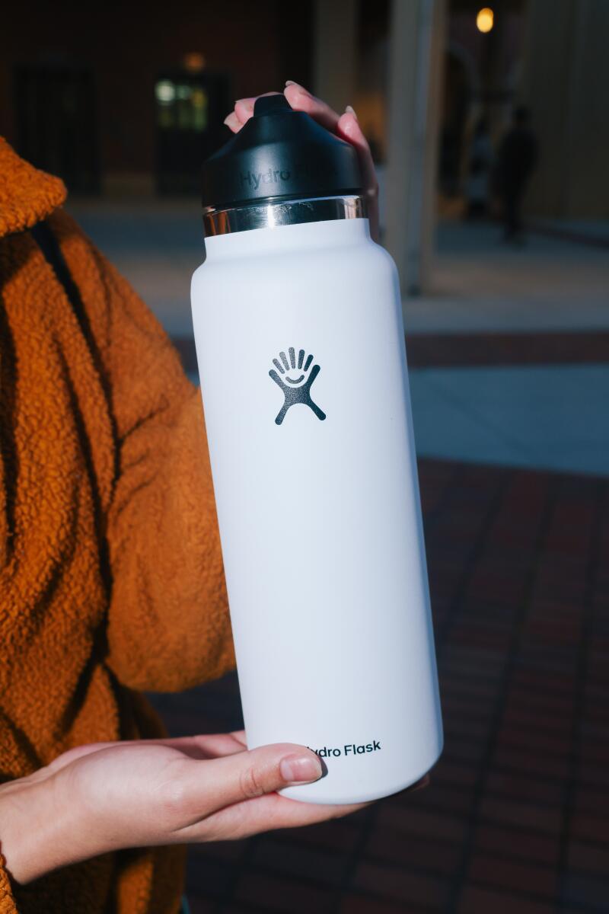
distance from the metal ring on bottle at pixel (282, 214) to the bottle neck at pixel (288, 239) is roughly 1.1 cm
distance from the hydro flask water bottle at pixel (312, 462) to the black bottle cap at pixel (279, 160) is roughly 12.6 cm
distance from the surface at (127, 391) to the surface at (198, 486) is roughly 7.6 cm
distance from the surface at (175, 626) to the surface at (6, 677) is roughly 9.4 cm
